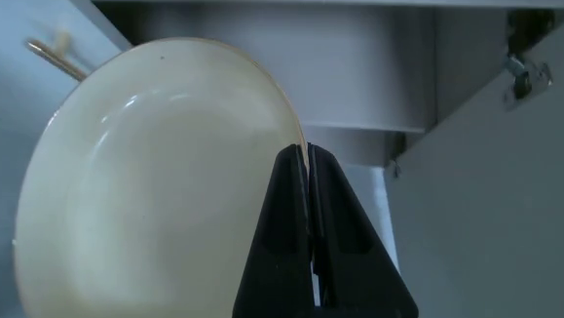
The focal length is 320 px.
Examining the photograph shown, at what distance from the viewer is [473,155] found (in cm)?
36.6

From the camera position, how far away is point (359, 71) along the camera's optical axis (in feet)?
1.85

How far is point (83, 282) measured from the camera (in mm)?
150

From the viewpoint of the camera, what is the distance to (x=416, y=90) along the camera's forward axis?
53.6cm

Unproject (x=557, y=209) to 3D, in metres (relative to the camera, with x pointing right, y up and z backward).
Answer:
(0.214, -0.039, -0.243)

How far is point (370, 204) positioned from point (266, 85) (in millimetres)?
769

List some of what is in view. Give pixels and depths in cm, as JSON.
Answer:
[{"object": "plate", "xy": [156, 184], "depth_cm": 16.2}]

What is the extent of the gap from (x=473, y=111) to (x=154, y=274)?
367mm

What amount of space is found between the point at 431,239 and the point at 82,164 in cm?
51.6

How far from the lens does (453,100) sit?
1.427 ft

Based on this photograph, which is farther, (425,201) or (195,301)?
(425,201)

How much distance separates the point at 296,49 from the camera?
1.939 feet

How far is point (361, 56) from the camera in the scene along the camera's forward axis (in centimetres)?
57.0

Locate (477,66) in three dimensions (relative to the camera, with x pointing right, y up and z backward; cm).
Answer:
(22.2, 10.4, -35.8)

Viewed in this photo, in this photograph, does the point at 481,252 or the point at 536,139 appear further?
the point at 481,252

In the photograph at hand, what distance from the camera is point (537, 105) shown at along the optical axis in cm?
25.8

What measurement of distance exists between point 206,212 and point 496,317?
0.36 metres

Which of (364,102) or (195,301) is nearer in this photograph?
(195,301)
